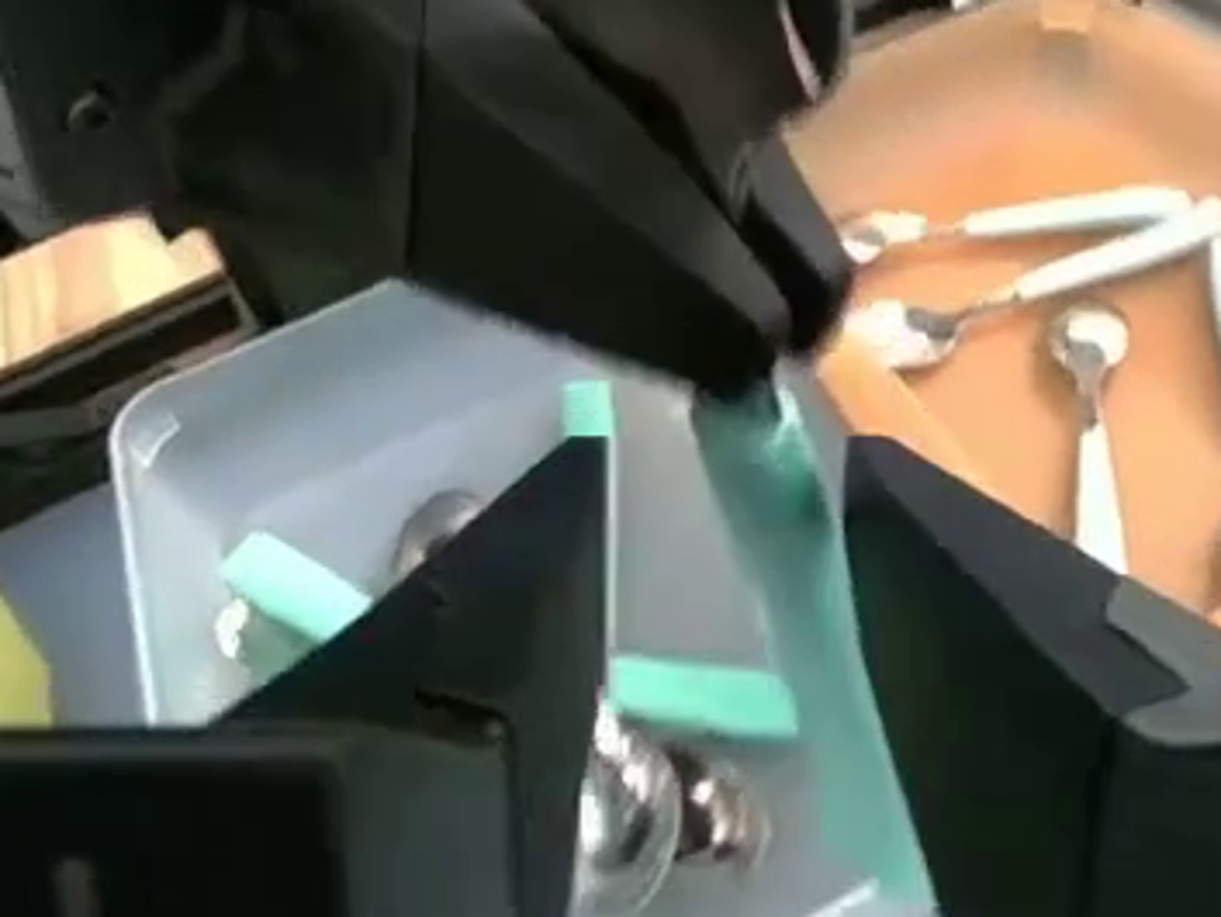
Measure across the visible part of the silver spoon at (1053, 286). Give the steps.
Physical size ≈ 14.3 cm
Edges: (868, 345), (1215, 236)
Size in the image = √((1215 − 868)² + (345 − 236)²) = 364 px
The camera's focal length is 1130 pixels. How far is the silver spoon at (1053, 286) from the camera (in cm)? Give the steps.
Depth = focal length × physical size ÷ size in the image = 1130 × 14.3 ÷ 364 = 44.4 cm
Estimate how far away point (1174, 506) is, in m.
0.36
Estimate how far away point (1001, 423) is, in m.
0.40
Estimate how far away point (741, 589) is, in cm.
36.7
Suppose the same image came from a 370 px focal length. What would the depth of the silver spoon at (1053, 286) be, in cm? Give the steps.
Depth = focal length × physical size ÷ size in the image = 370 × 14.3 ÷ 364 = 14.5 cm
